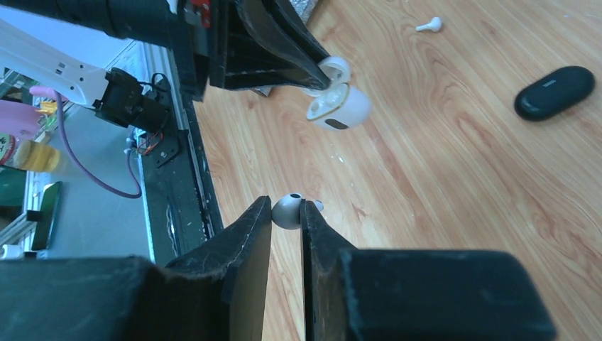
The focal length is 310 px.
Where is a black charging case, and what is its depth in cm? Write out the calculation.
Location: (565, 87)
Opposite edges: (545, 76), (563, 109)
Size in pixels = √((563 − 545)² + (109 − 76)²) = 38 px
Physical size ≈ 3.8 cm
Depth = focal length × physical size ÷ size in pixels = 310 × 3.8 ÷ 38 = 31.0 cm
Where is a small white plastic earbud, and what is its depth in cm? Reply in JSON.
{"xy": [435, 24], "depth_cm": 38.2}
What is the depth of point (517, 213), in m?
0.299
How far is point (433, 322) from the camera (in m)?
0.030
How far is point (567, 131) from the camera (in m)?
0.298
